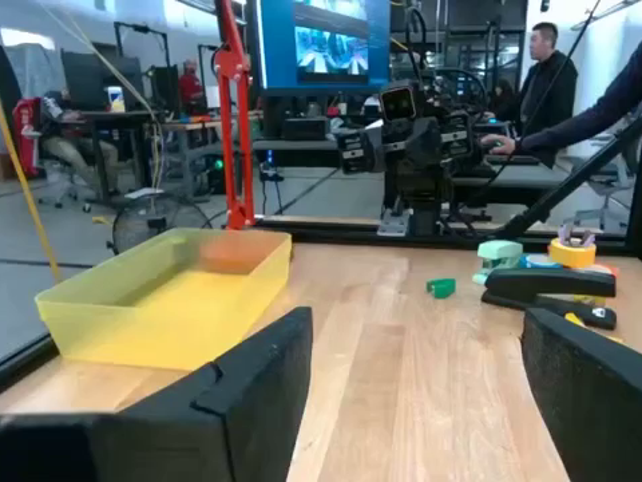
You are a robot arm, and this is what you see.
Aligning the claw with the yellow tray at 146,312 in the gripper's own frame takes 21.8 centimeters left and 13.6 centimeters down.
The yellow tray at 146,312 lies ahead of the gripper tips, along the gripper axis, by 25.0 centimeters.
